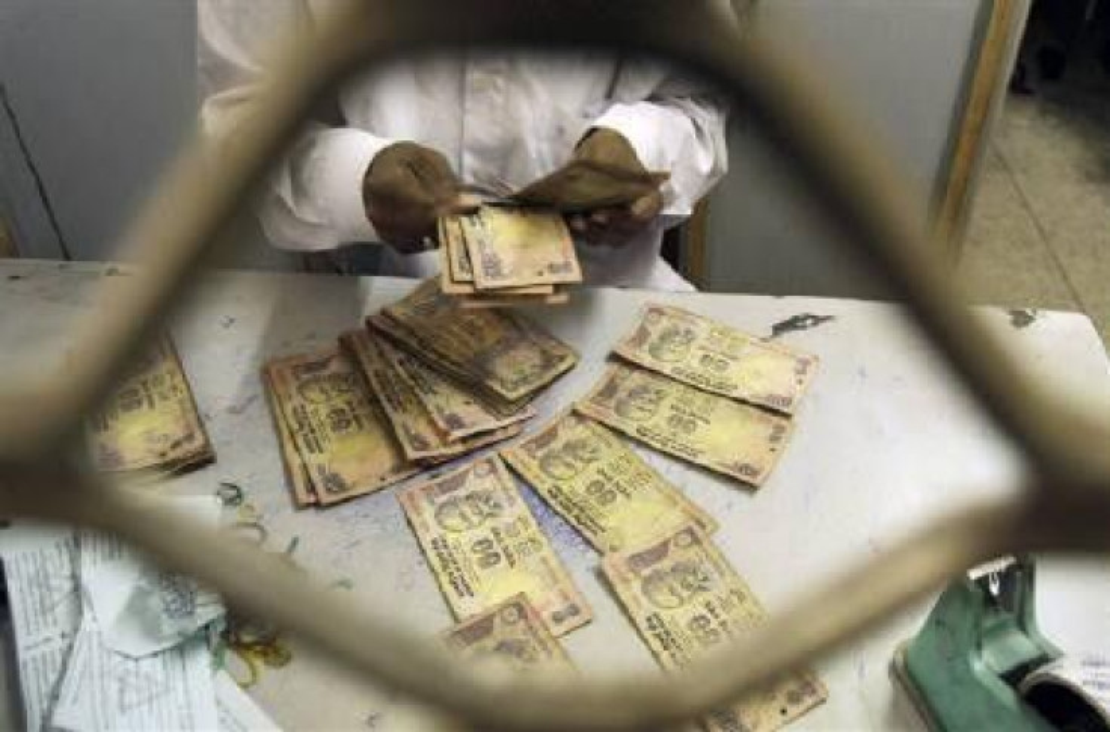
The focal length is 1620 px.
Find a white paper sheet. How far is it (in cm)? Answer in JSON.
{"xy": [147, 593], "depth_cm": 116.9}
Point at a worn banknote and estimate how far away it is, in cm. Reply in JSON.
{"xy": [689, 421], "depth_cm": 131.0}
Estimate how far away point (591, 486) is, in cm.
126.3
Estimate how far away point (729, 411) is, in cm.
132.0
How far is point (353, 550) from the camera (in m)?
1.223
